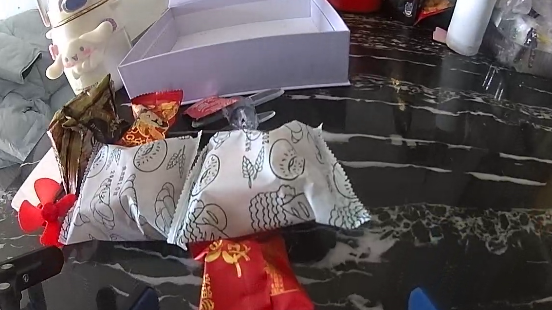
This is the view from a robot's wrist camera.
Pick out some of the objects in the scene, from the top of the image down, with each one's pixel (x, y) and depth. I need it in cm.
red snack packet: [210, 105], 22.5 cm
red snack packet: [155, 113], 24.1 cm
brown foil snack packet: [91, 118], 19.8 cm
white patterned snack packet: [243, 183], 15.3 cm
white patterned snack packet: [127, 194], 15.9 cm
red toy propeller: [50, 213], 17.9 cm

